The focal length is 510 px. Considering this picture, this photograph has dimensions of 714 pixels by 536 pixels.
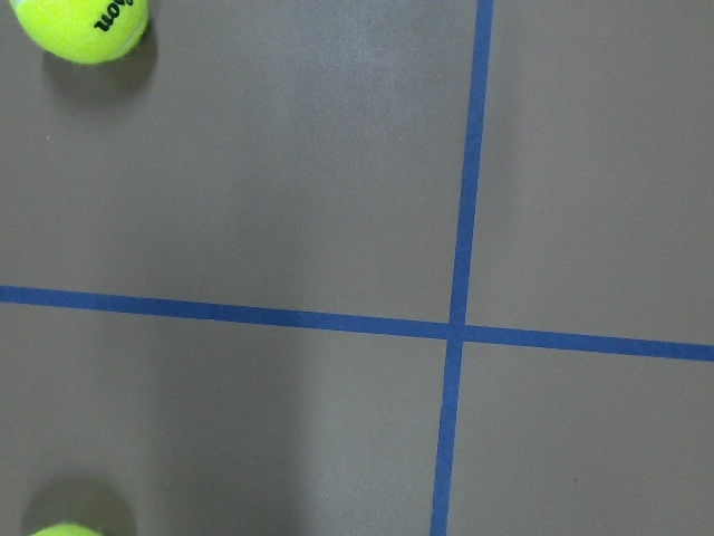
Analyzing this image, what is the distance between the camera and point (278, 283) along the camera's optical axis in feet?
1.03

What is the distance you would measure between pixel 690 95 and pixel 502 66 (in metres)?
0.12

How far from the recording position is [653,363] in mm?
319

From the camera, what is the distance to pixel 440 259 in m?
0.32

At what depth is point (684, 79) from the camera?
0.32 meters

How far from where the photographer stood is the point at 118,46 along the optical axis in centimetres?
27.9

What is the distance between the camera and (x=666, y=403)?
319 millimetres

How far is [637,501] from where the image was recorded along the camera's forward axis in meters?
0.32

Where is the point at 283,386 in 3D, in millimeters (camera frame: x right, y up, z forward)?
(-45, -74, 314)

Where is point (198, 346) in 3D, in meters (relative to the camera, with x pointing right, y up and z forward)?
(-0.097, -0.049, 0.312)

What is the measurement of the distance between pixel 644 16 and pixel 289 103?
227 millimetres

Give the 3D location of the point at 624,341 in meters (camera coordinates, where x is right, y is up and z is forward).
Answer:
(0.165, -0.046, 0.319)

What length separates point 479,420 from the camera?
31.6cm

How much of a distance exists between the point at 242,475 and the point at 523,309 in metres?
0.20

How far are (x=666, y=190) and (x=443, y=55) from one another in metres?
0.16

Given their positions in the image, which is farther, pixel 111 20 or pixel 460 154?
pixel 460 154

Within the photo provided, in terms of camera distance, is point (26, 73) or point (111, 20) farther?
point (26, 73)

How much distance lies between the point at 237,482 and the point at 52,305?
0.508 ft

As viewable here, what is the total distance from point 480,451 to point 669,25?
29.0cm

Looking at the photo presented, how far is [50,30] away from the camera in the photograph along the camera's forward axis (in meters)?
0.26
